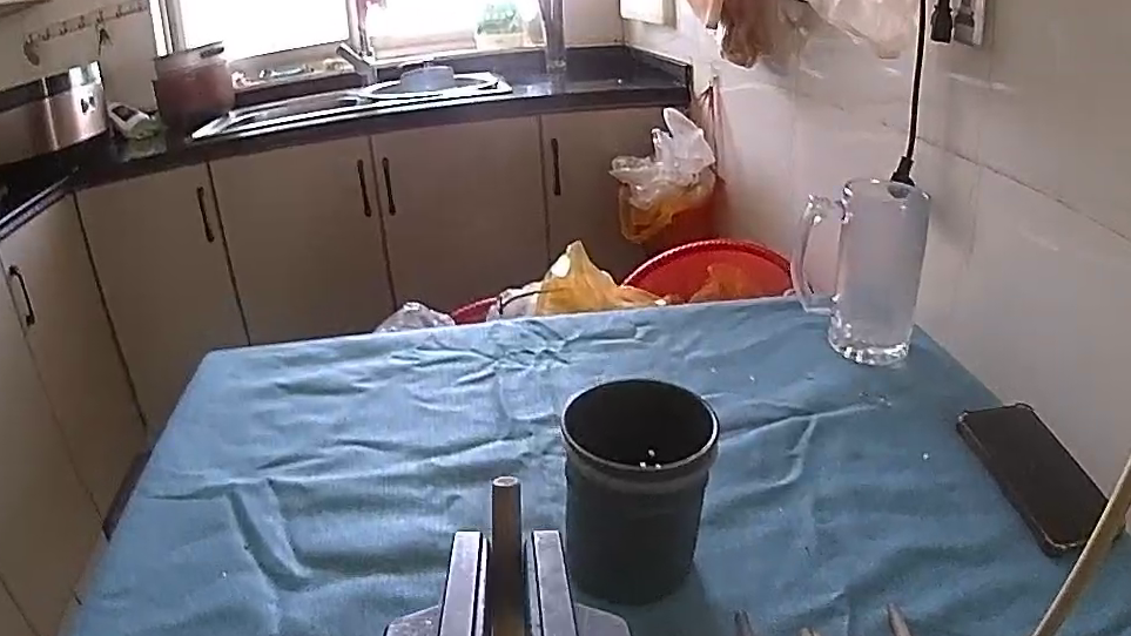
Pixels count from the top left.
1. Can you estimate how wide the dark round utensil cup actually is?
7.0 centimetres.
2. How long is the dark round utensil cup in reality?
12.4 centimetres.
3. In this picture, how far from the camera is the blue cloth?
46.5 centimetres.
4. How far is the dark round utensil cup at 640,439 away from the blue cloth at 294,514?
23.5 centimetres.
